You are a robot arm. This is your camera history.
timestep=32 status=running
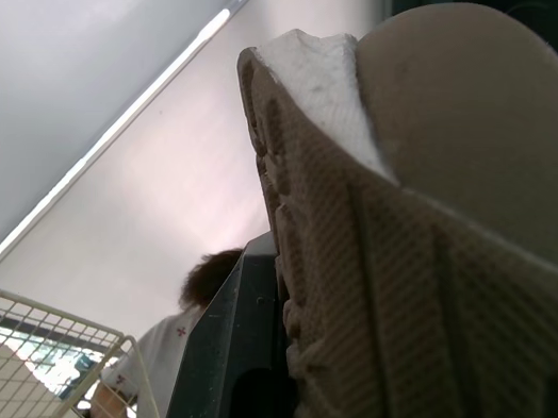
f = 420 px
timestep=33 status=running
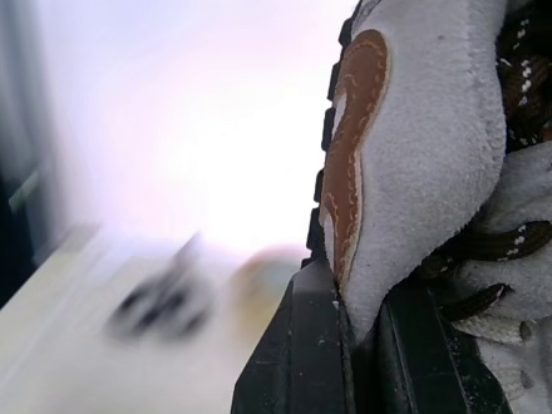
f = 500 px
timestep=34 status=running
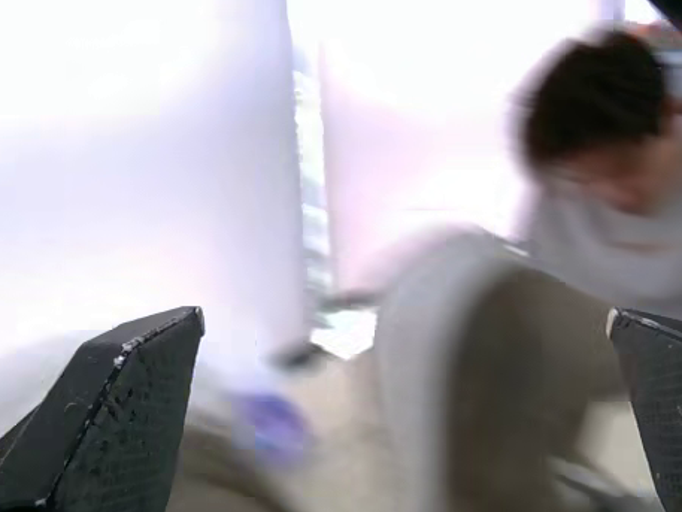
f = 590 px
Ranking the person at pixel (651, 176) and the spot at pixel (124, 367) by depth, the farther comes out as the person at pixel (651, 176).
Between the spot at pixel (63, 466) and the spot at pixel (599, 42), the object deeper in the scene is the spot at pixel (599, 42).
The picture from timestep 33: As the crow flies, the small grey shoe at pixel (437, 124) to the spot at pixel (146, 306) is 48.4 cm.
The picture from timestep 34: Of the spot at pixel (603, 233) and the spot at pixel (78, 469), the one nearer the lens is the spot at pixel (78, 469).
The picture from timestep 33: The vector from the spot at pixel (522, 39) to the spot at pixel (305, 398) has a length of 6.3 cm.
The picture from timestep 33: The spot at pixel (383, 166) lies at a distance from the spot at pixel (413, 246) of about 1.2 cm.
